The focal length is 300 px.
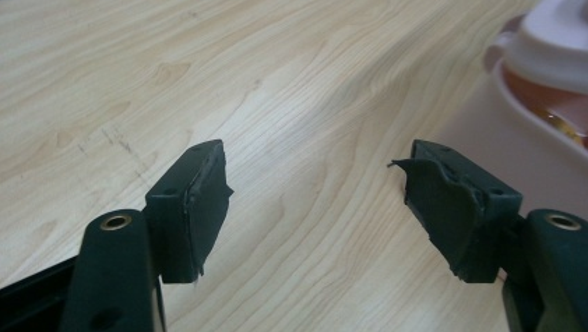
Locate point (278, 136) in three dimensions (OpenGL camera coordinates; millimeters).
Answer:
(-14, 27, -269)

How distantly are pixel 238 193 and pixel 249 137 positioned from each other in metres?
0.053

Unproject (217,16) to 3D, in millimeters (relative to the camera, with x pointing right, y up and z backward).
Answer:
(-83, 163, -328)

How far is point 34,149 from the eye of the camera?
0.772ft

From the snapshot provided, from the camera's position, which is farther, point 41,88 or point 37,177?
point 41,88

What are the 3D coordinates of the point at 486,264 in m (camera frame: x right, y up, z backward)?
(0.048, -0.025, -0.075)

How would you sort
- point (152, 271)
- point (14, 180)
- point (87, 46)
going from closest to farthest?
point (152, 271) → point (14, 180) → point (87, 46)

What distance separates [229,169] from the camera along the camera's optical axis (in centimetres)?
24.9

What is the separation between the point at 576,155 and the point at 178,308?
23.6cm

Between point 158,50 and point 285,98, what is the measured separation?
0.439 feet

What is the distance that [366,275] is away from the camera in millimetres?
224

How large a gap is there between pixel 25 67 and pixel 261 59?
210 mm

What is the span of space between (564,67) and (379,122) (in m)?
0.165

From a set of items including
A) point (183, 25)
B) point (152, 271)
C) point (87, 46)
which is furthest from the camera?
point (183, 25)

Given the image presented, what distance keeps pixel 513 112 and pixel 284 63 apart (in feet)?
0.703

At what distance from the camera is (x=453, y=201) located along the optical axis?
8.0 centimetres

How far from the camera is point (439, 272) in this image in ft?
0.761

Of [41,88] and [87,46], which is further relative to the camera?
[87,46]

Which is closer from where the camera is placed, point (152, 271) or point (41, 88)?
point (152, 271)

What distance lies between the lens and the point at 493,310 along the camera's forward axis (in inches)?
8.80

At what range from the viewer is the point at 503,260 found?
0.237ft

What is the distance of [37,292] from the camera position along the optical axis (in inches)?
2.39

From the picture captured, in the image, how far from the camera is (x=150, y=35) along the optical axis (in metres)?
0.304
